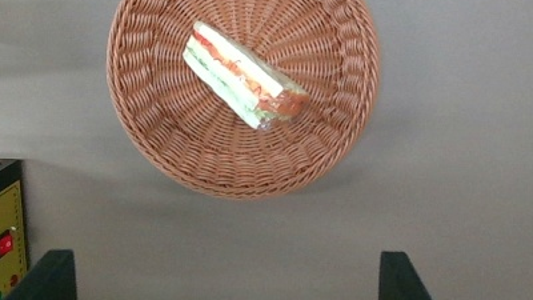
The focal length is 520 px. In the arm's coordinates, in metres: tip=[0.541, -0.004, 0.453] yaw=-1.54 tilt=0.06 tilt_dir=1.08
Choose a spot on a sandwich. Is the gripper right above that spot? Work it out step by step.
Sandwich: at (244, 79)
Where the gripper would land: (272, 101)
Error right in the image ≈ -0.027 m
Error up in the image ≈ 0.019 m
Image right, in the arm's axes = (cos(yaw), sin(yaw)) = (cos(-1.54), sin(-1.54)) = (0.031, -1.000)
Image up, in the arm's axes = (-sin(yaw), cos(yaw)) = (1.000, 0.031)
Move = error right × image right + error up × image up = -0.027 × (0.031, -1.000) + 0.019 × (1.000, 0.031) = (0.018, 0.028) m
New position = tip + move = (0.541, -0.004) + (0.018, 0.028) = (0.559, 0.024) m
Distance to move = √(0.018² + 0.028²) = 0.033 m
Lined up (within 0.02 m)? 0.033 ≥ 0.02, so no
